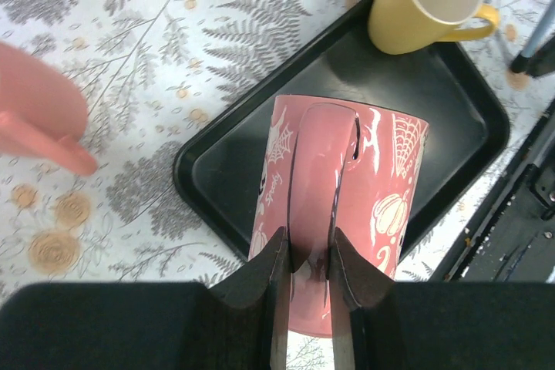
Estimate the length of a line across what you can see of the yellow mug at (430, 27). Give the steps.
True span ≈ 12.5 cm
Endpoints: (368, 27), (496, 27)
Apparent span = 496 - 368 = 128 px
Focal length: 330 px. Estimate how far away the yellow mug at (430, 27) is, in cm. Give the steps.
Distance from the camera = focal length * true span / apparent span = 330 * 12.5 / 128 = 32.2 cm
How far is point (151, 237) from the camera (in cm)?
31.9
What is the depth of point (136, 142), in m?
0.314
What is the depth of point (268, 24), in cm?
34.6
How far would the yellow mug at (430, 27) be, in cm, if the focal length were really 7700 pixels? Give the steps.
Distance from the camera = focal length * true span / apparent span = 7700 * 12.5 / 128 = 752.0 cm
